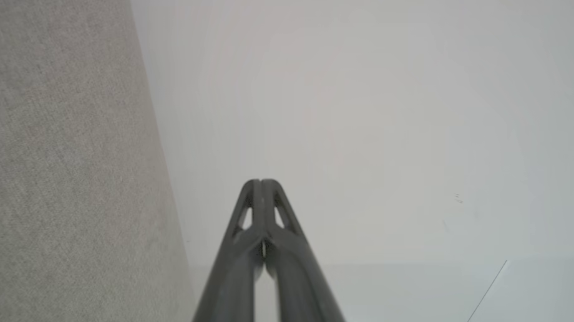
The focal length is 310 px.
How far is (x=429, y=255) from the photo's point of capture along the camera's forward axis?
2.504 ft

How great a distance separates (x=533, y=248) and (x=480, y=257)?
4.59 inches

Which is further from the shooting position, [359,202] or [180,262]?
[359,202]

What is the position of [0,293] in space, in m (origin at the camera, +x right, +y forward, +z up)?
(-0.155, 0.153, -0.073)

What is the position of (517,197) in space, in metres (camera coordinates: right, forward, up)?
(0.466, 0.649, -0.074)

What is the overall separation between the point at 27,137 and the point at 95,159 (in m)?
0.070

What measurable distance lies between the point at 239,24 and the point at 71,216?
40.2 cm

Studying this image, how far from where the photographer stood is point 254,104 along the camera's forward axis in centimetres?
57.8

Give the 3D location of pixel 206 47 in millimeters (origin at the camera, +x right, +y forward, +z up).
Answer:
(-141, 517, 201)

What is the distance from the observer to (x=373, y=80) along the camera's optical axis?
1.755ft

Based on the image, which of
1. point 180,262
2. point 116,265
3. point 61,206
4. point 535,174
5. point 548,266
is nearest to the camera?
point 61,206

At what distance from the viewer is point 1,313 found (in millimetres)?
154

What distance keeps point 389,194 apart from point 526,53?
342mm

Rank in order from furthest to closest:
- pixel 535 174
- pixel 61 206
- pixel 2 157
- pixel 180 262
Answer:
pixel 535 174 → pixel 180 262 → pixel 61 206 → pixel 2 157

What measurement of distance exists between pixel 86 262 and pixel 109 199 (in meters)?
0.055

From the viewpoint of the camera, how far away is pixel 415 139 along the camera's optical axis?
0.591 m

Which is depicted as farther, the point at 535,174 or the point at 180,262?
the point at 535,174

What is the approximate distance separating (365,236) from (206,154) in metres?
0.413

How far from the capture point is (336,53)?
0.514 metres

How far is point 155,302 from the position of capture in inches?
14.25

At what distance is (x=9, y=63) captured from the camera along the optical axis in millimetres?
153

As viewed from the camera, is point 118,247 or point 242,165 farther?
point 242,165

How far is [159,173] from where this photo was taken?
15.55 inches
